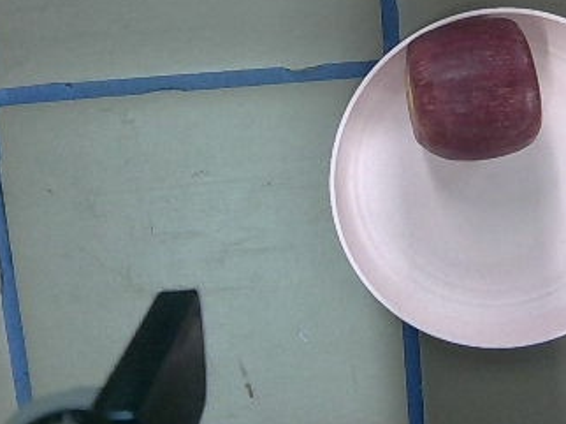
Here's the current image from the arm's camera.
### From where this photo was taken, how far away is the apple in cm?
approx. 40 cm

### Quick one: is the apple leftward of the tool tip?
no

